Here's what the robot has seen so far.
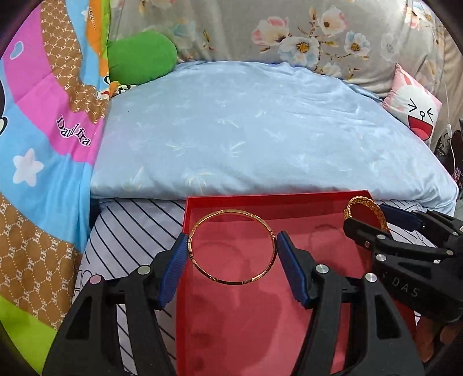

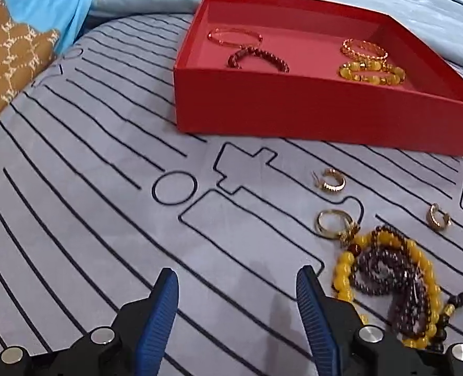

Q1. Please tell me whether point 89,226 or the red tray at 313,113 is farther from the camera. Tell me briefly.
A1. It's the red tray at 313,113.

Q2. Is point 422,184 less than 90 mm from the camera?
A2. no

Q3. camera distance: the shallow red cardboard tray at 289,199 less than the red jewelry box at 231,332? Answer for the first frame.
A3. no

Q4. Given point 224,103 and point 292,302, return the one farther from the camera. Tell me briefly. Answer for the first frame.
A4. Point 224,103 is deeper.

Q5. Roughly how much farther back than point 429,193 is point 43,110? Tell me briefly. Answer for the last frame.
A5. Looks like 35 mm.

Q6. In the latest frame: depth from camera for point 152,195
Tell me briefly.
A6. Around 175 mm.

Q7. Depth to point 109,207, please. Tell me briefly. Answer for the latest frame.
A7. The depth is 166 mm.

